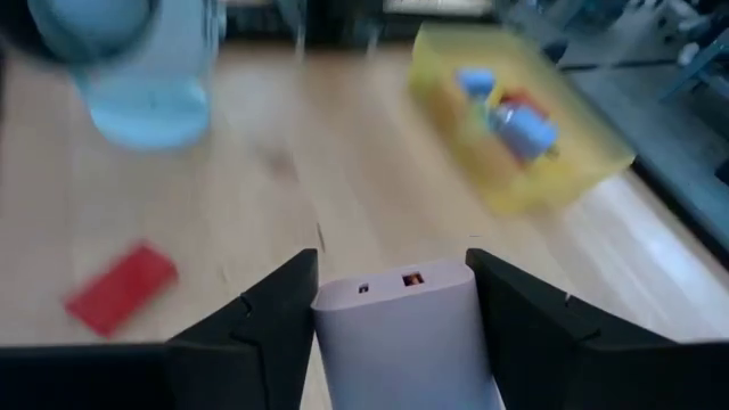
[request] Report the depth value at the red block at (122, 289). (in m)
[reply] 0.255 metres
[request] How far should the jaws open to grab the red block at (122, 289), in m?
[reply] 0.034 metres
